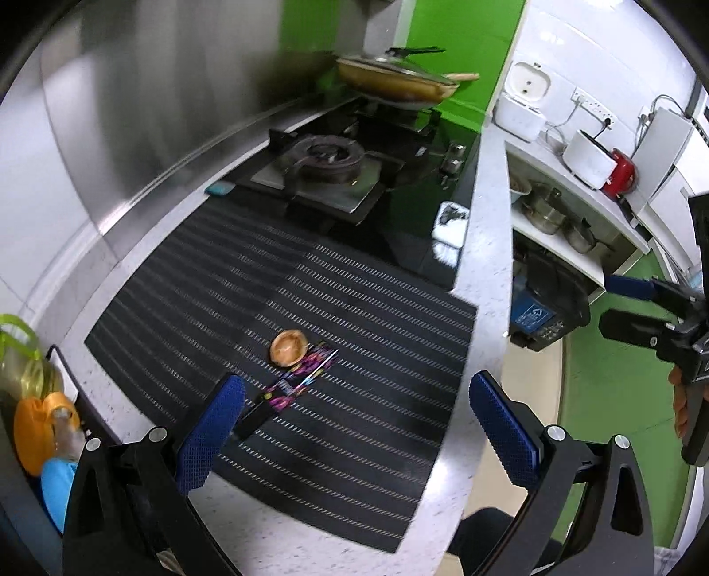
Which is more close to camera, the spot at pixel column 459, row 502 or the spot at pixel column 547, row 359?
=> The spot at pixel column 459, row 502.
Looking at this photo, what's the depth of the spot at pixel column 401, row 99, in centimeters? Roughly is fine.
=> Maybe 50 centimetres.
What distance separates the spot at pixel column 508, row 243 from the camera, in centimeters? Roughly is fine.
=> 41 centimetres.
how about the spot at pixel column 404, row 127, is it farther than 20 centimetres from the camera
Reply YES or NO.
=> YES
What's the z-distance of the spot at pixel column 523, row 184 from the camera, in centimeters? Roughly is fine.
=> Around 104 centimetres.
Find the depth of the spot at pixel column 580, row 341. (Unit: centimeters) Roughly is fine.
=> Maybe 108 centimetres.
